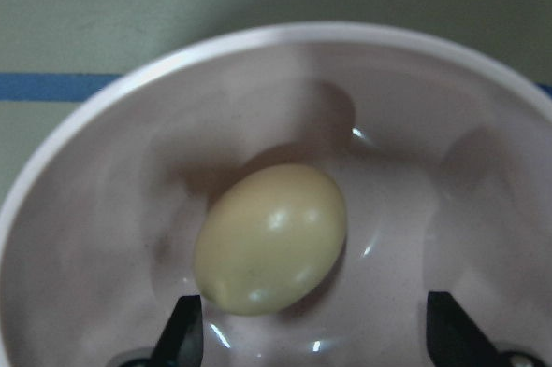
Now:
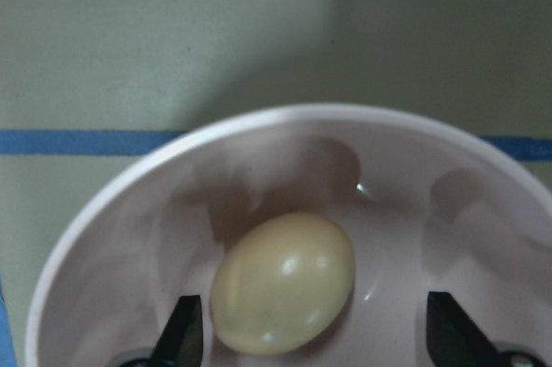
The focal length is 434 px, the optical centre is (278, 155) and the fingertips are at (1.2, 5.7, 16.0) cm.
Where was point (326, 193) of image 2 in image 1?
[322, 144]
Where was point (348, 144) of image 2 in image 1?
[348, 85]
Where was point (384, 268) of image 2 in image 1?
[384, 223]
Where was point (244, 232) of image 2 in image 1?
[231, 186]
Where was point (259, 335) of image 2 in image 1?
[245, 294]
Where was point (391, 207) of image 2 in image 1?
[394, 159]
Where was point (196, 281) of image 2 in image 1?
[182, 237]
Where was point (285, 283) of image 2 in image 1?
[272, 240]
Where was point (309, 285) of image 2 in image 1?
[297, 241]
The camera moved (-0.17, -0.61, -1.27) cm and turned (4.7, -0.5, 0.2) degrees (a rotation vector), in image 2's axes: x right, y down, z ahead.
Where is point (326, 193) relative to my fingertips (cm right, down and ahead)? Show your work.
In image 1: (322, 144)
Lens distortion: small
Without the rotation = (322, 144) rotated by (-4.7, 0.5, -0.2) degrees = (326, 179)
Parallax in y = 179 - 193 = -14 px
Pixels from centre = 179 - 155 = 24 px
Depth = (focal length · move down - pixels from centre · move ahead) / parallax = (434 · (-0.61) - 24 · (-1.27)) / (-14) = (-264.74 - (-30.48)) / (-14) = -234.26 / (-14) = 16.7 cm
Right of the camera = (x - centre x) · depth / focal length = (326 - 278) · 16.7 / 434 = 1.8 cm
Down from the camera = (y - centre y) · depth / focal length = (193 - 155) · 16.7 / 434 = 1.5 cm
Offset = (right, down, depth) - fingertips = (1.8, 1.5, 16.7) - (1.2, 5.7, 16.0) = (0.6, -4.2, 0.7) cm
Between the fingers? no
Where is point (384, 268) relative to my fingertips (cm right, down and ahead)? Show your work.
In image 1: (384, 223)
Lens distortion: small
Without the rotation = (384, 223) rotated by (-4.7, 0.5, -0.2) degrees = (390, 260)
Parallax in y = 260 - 268 = -8 px, too small to triangulate
Estimated depth ≈ 17.2 cm
Right of the camera = (x - centre x) · depth / focal length = (384 - 278) · 17.2 / 434 = 4.2 cm
Down from the camera = (y - centre y) · depth / focal length = (268 - 155) · 17.2 / 434 = 4.5 cm
Offset = (right, down, depth) - fingertips = (4.2, 4.5, 17.2) - (1.2, 5.7, 16.0) = (3.0, -1.2, 1.2) cm
Between the fingers? maybe
